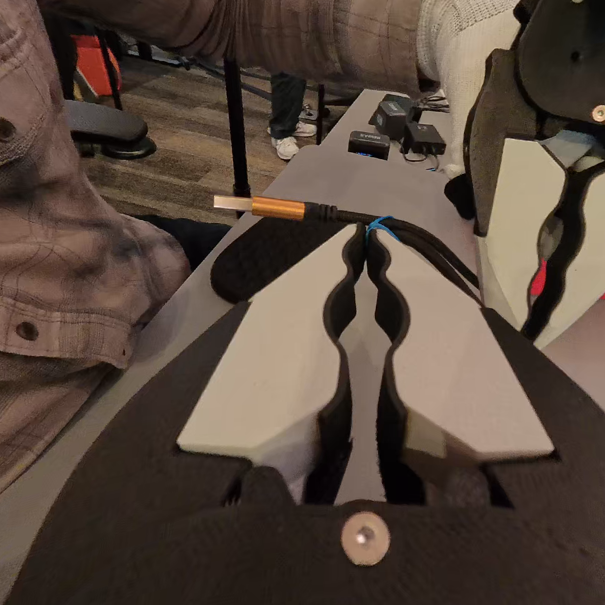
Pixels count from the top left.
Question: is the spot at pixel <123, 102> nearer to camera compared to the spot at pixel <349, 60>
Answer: no

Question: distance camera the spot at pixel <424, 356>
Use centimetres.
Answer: around 7.9 centimeters

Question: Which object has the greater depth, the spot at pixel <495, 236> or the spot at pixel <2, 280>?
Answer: the spot at pixel <2, 280>

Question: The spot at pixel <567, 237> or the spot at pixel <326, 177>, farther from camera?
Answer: the spot at pixel <326, 177>

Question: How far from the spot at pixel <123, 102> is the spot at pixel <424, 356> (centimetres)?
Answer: around 295.8 centimeters

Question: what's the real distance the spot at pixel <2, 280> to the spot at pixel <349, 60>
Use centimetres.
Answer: around 26.1 centimeters

